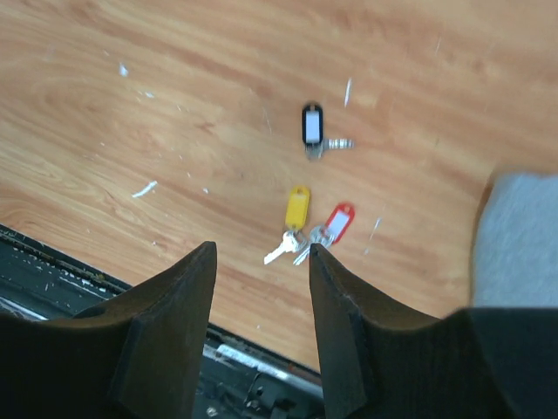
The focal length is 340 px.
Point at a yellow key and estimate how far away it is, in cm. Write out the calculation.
Location: (299, 198)
Edges: (293, 229), (301, 186)
Span in pixels = √((301 − 293)² + (229 − 186)²) = 44 px
True span ≈ 4.8 cm
Depth = focal length × true span / span in pixels = 340 × 4.8 / 44 = 37.1 cm
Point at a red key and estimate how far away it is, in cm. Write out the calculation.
Location: (340, 220)
Edges: (332, 232), (350, 203)
Span in pixels = √((350 − 332)² + (232 − 203)²) = 34 px
True span ≈ 3.7 cm
Depth = focal length × true span / span in pixels = 340 × 3.7 / 34 = 37.0 cm
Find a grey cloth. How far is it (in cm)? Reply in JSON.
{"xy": [516, 246], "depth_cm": 33.2}
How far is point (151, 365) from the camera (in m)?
0.07
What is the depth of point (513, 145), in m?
0.35
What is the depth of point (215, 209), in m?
0.38
